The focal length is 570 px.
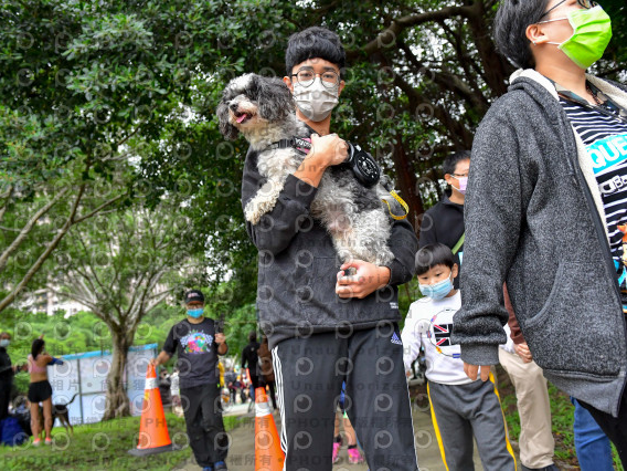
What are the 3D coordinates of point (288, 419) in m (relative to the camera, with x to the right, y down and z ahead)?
(-0.10, 0.75, 2.32)

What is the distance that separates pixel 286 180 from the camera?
2.41 metres

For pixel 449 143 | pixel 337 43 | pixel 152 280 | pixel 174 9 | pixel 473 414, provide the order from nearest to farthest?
pixel 337 43 → pixel 473 414 → pixel 174 9 → pixel 449 143 → pixel 152 280

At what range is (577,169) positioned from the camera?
5.54 ft

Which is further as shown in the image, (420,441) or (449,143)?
(449,143)

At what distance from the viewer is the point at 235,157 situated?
348 inches

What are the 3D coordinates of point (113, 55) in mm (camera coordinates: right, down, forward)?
(-2166, -1939, 6148)

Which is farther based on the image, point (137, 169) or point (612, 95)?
point (137, 169)

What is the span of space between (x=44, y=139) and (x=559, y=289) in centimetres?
614

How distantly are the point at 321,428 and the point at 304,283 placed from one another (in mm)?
596

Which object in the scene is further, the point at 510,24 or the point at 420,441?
the point at 420,441

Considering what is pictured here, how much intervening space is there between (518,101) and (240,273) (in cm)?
1368

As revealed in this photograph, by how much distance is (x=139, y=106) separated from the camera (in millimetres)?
6340

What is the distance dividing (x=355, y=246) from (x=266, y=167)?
1.76ft

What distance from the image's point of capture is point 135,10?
21.8 ft

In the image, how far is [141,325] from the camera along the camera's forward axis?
3034 cm

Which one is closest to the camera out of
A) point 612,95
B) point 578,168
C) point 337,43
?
point 578,168

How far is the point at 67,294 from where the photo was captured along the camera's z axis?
2187 cm

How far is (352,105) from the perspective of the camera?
305 inches

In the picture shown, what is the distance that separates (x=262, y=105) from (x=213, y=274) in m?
14.2

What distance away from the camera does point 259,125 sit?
262cm

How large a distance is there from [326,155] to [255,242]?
49 cm

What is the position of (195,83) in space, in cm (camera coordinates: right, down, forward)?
(-152, -196, 735)
